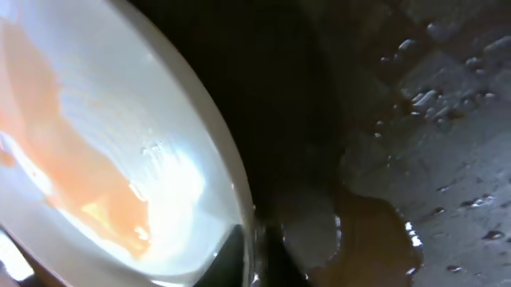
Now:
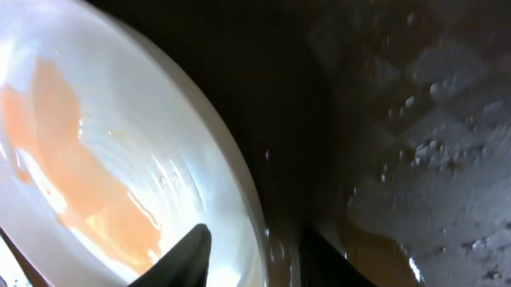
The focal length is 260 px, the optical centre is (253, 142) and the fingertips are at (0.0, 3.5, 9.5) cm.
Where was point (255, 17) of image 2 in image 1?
out of view
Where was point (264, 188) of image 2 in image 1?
[252, 153]
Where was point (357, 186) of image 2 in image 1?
[349, 146]
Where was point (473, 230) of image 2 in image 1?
[474, 188]
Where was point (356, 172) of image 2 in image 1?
[348, 130]
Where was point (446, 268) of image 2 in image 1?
[444, 230]
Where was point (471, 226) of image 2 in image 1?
[472, 184]
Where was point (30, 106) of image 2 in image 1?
[5, 79]
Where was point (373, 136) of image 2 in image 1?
[364, 88]
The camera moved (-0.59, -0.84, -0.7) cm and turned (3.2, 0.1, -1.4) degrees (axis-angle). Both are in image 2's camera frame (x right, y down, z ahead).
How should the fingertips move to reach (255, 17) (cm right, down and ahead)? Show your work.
In image 1: out of view, so can't triangulate
Depth by eye ~ 8.1 cm
Right of the camera = (x - centre x) * depth / focal length = (255 - 253) * 8.1 / 260 = 0.1 cm
Down from the camera = (y - centre y) * depth / focal length = (17 - 142) * 8.1 / 260 = -3.9 cm
From the fingertips = (right, down, depth) - fingertips = (0.1, -3.9, 8.1) - (0.0, 3.5, 9.5) = (0.1, -7.4, -1.4) cm
Between the fingers? no
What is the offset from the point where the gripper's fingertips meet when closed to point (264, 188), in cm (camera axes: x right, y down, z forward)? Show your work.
In image 1: (252, 153)
Lens distortion: small
Corrected for the turn = (252, 153) rotated by (-3.2, -0.1, 1.4) degrees = (251, 168)
Parallax in y = 168 - 188 = -20 px
Pixels from centre = 168 - 142 = 26 px
Depth = (focal length * move down - pixels from centre * move ahead) / parallax = (260 * (-0.84) - 26 * (-0.7)) / (-20) = (-218.4 - (-18.2)) / (-20) = -200.2 / (-20) = 10.0 cm
Right of the camera = (x - centre x) * depth / focal length = (264 - 253) * 10.0 / 260 = 0.4 cm
Down from the camera = (y - centre y) * depth / focal length = (188 - 142) * 10.0 / 260 = 1.8 cm
From the fingertips = (right, down, depth) - fingertips = (0.4, 1.8, 10.0) - (0.0, 3.5, 9.5) = (0.4, -1.7, 0.5) cm
Between the fingers? maybe
